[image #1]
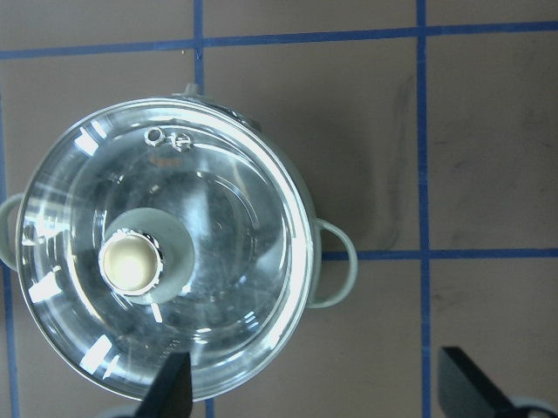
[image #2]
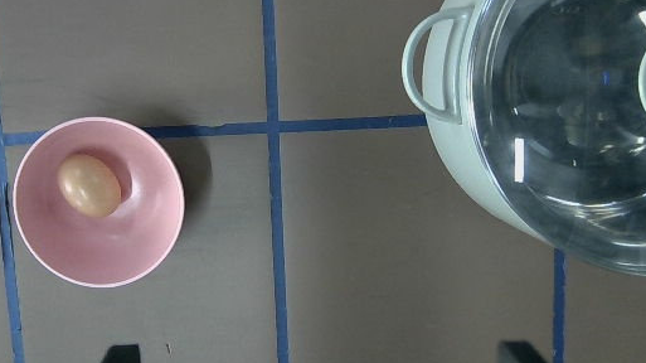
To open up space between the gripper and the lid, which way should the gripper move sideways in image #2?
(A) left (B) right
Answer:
(A) left
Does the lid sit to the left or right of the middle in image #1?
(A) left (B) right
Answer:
(A) left
